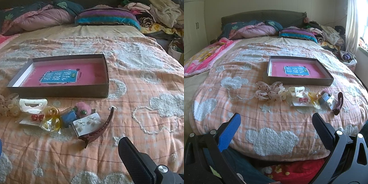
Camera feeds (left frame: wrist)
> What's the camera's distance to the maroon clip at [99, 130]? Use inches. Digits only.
11.4
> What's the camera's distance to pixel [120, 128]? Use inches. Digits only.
12.1
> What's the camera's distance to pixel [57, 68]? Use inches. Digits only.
21.6
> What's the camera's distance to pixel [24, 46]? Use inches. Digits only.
31.9
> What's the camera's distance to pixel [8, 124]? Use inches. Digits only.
12.3
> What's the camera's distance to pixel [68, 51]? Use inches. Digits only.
27.3
